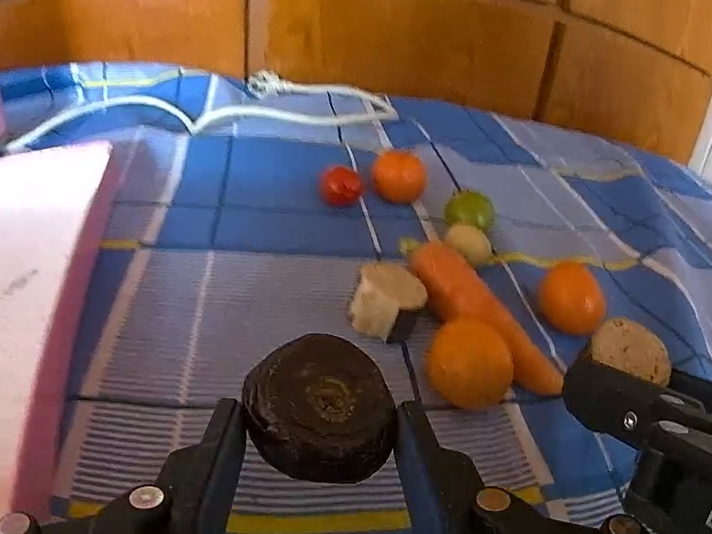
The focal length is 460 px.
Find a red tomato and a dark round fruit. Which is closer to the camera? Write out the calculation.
Red tomato: pixel (340, 185), depth ≈ 29.0 cm
Dark round fruit: pixel (319, 408), depth ≈ 11.1 cm
Depths: 11.1 < 29.0
Closer: dark round fruit
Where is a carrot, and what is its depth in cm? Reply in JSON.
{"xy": [454, 285], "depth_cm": 20.6}
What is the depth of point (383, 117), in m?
0.417
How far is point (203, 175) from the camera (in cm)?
31.2
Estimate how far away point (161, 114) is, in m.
0.413
